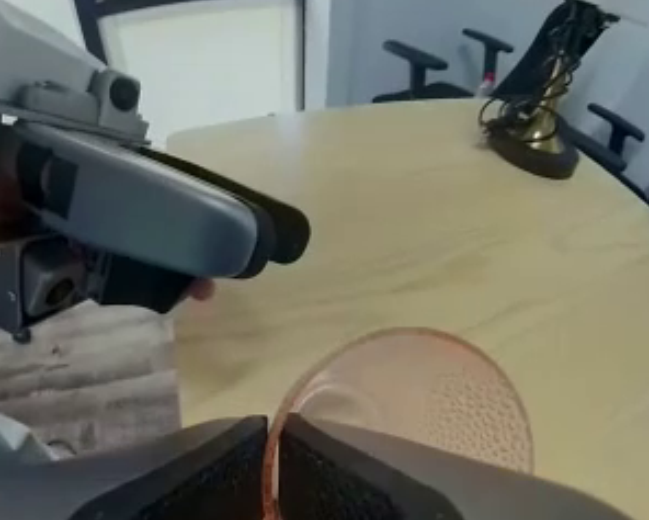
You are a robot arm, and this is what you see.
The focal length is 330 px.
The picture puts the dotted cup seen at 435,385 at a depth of 5.2 inches.
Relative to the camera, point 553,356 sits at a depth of 8.5 inches.
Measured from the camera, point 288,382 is 7.6 inches away.
